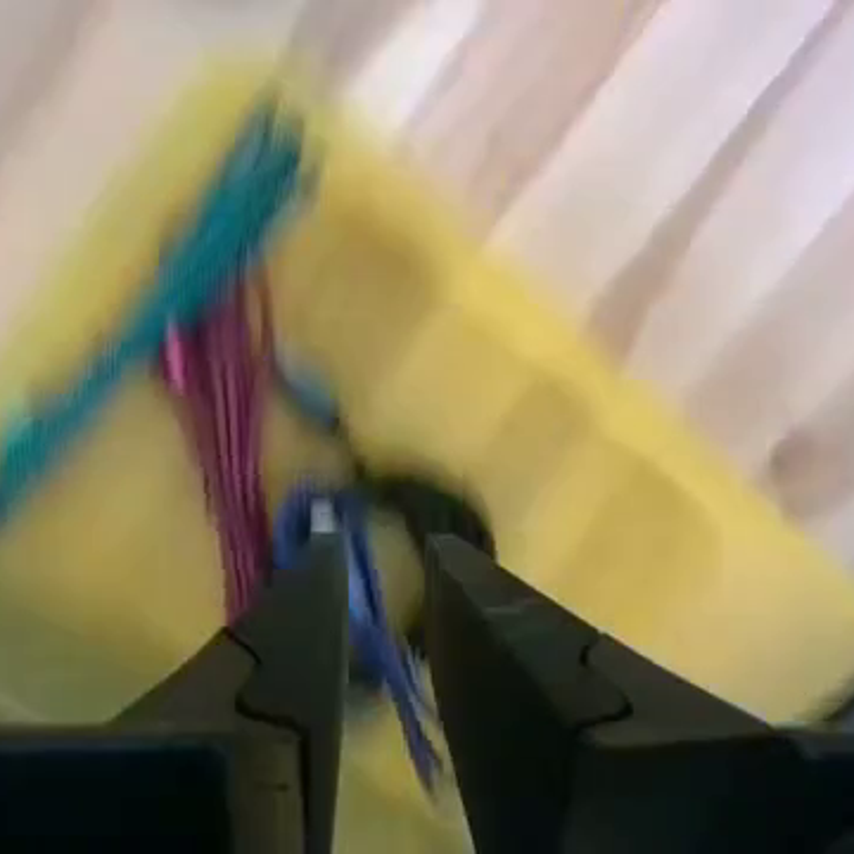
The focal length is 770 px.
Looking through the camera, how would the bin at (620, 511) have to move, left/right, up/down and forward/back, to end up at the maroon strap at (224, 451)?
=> 144mm left, 23mm up and 28mm back
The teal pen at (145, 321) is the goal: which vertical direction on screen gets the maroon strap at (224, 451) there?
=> Up
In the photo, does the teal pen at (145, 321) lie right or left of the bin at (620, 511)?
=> Left
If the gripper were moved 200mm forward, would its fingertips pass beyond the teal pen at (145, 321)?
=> Yes
